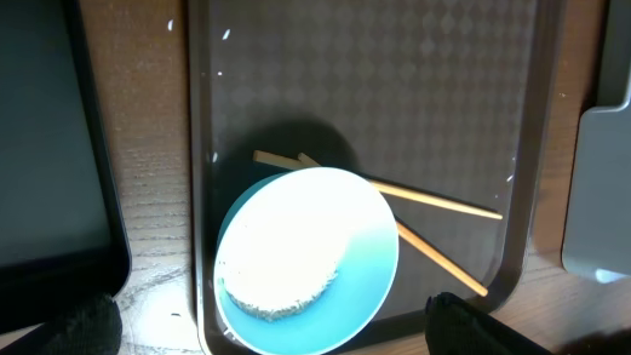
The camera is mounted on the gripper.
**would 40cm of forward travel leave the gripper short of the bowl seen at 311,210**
No

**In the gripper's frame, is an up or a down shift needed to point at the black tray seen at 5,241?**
down

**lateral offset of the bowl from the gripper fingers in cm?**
right 2.8

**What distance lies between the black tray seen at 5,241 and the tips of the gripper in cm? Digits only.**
19.0

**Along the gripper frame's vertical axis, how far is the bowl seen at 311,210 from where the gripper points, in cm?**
down 6.9

